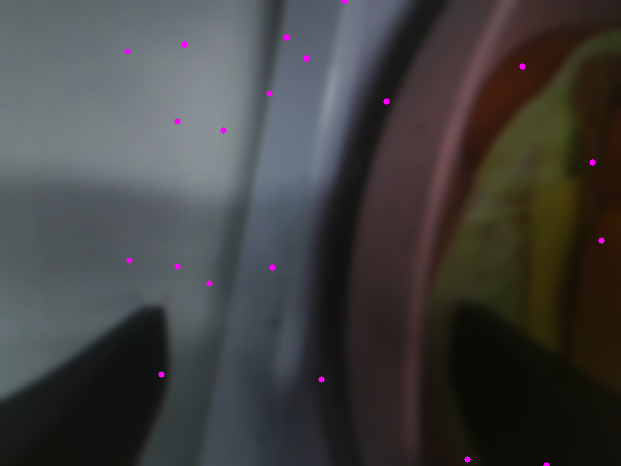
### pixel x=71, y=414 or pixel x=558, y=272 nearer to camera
pixel x=71, y=414

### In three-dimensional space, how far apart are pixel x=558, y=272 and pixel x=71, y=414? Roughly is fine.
about 11 cm

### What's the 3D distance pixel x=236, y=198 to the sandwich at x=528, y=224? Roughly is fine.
about 9 cm

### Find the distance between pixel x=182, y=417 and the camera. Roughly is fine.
about 16 cm

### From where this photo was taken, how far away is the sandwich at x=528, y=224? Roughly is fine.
about 12 cm

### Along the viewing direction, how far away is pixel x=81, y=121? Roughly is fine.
about 13 cm

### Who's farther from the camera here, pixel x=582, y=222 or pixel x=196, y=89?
pixel x=196, y=89

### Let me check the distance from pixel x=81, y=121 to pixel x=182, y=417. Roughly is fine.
about 10 cm

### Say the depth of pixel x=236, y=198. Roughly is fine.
about 16 cm

